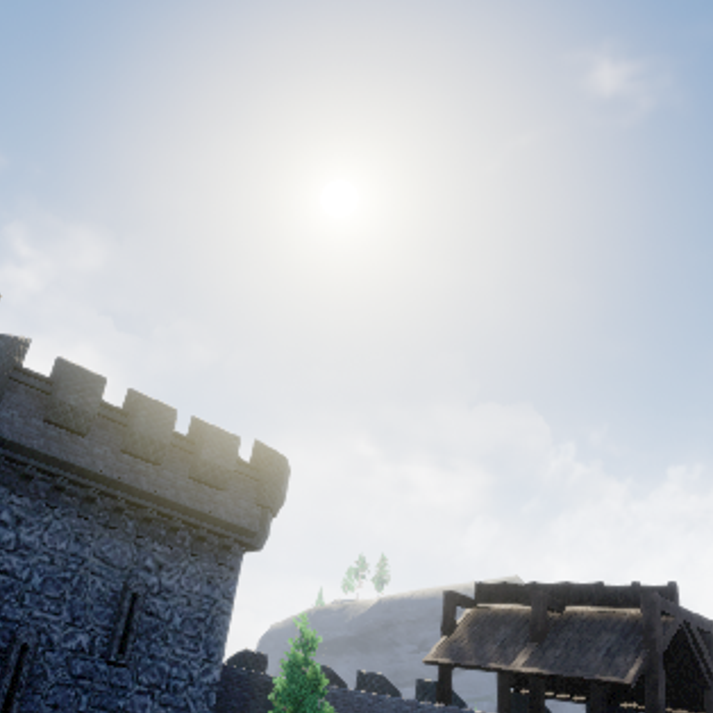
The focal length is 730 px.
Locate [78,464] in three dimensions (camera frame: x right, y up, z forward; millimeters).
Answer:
(-8082, -3302, 19724)

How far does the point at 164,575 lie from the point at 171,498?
2.35 metres

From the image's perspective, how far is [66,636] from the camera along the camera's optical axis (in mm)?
18809

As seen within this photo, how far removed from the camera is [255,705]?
82.6ft

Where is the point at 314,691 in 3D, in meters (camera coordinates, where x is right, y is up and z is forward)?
(-0.97, -6.86, 14.63)

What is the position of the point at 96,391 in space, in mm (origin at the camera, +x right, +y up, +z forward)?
(-7706, -1226, 20205)

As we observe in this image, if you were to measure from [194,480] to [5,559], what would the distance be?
20.4 ft

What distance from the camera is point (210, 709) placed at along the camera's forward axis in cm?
2145

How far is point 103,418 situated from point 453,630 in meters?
12.3

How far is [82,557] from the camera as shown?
19682mm

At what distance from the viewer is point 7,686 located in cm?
1729

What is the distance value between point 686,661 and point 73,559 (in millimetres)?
16371

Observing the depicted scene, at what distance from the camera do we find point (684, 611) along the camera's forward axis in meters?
20.2

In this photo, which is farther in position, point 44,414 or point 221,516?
point 221,516

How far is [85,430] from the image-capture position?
65.2 ft

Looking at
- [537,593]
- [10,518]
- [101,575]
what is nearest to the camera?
[10,518]

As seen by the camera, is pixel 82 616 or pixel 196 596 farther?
pixel 196 596

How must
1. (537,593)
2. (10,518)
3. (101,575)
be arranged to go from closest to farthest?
(10,518), (101,575), (537,593)

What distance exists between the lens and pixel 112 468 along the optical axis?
67.3ft

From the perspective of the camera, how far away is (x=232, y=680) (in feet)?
81.7

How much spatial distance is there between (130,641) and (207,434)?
652 centimetres

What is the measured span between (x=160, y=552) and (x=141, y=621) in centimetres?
204
